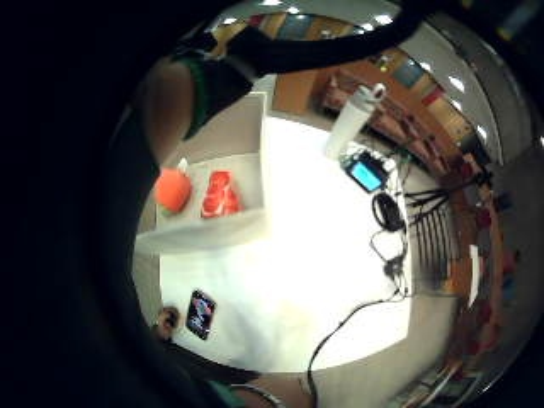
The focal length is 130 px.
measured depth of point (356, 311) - 30.0 cm.
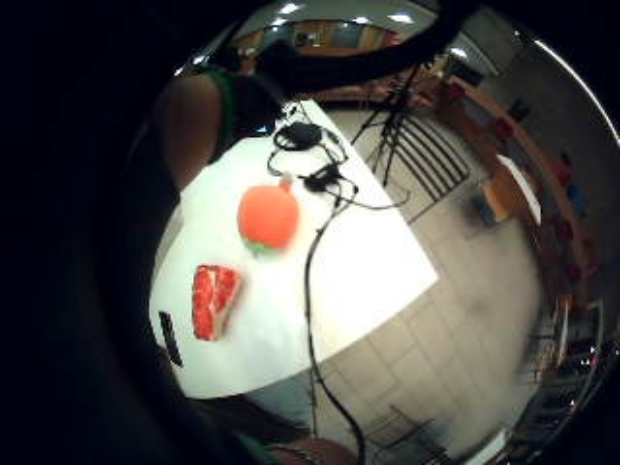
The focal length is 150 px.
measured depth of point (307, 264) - 26.8 cm.
